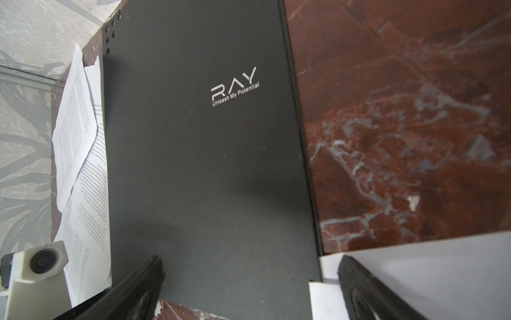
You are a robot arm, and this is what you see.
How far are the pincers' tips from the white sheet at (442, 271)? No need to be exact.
0.09 m
